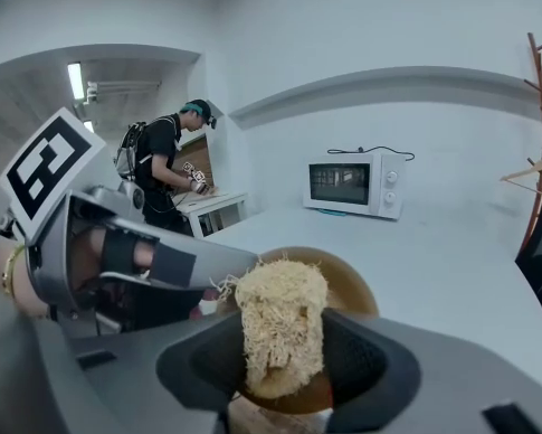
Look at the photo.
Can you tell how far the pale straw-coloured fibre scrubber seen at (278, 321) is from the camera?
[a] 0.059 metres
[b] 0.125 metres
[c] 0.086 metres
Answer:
c
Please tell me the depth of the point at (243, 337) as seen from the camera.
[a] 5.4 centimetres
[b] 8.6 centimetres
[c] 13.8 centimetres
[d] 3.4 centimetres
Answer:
b
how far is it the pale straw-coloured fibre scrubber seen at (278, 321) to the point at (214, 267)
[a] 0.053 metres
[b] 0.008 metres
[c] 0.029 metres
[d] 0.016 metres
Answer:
a
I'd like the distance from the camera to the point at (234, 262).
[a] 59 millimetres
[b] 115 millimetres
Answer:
b
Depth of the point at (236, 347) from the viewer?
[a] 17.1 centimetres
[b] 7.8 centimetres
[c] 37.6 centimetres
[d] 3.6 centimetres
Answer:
b
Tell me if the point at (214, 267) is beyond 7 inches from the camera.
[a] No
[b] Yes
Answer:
a
